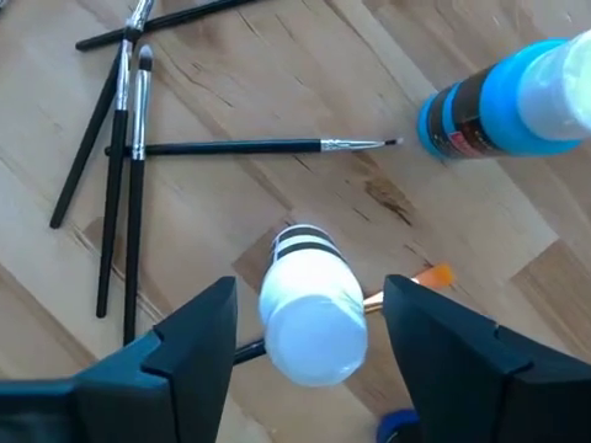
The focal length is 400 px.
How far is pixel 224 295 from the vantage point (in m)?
0.089

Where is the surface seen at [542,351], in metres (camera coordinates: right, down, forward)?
(0.041, 0.021, 0.067)

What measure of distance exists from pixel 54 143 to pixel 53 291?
7.6cm

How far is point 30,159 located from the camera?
0.630ft

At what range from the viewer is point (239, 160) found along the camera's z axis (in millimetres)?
196

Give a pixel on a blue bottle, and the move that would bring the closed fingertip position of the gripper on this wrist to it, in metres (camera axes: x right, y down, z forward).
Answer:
(494, 111), offset (0.056, -0.053, 0.018)

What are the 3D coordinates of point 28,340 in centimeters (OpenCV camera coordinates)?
(-14.1, 6.3, 20.4)

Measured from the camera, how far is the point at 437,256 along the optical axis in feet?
0.672

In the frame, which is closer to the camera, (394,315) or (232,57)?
(394,315)

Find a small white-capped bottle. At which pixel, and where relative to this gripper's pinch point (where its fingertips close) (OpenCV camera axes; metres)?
(307, 313), offset (-0.003, 0.005, -0.007)

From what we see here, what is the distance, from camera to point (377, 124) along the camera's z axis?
0.195 m

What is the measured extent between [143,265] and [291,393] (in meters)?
0.103

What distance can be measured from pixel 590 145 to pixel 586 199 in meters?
0.027

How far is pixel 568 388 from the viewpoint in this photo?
0.049 m

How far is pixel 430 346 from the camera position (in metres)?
0.081

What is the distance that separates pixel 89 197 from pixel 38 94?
0.055m

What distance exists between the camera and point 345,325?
0.338ft

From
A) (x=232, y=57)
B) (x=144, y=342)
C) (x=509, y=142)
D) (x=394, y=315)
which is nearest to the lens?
(x=144, y=342)
